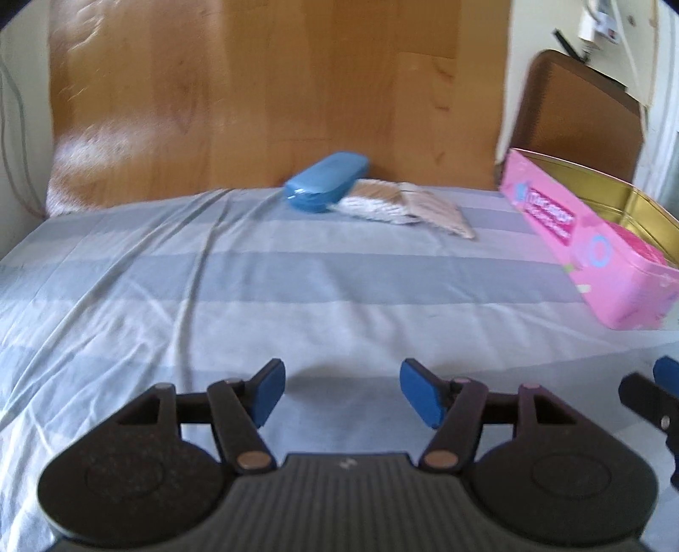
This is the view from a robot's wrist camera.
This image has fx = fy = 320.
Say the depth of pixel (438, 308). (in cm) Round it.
21 centimetres

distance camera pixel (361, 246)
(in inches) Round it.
11 inches

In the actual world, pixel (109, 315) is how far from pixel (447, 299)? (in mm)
253 millimetres

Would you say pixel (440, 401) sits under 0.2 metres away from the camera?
yes

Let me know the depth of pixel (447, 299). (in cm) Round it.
22 centimetres

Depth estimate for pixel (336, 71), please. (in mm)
350 millimetres

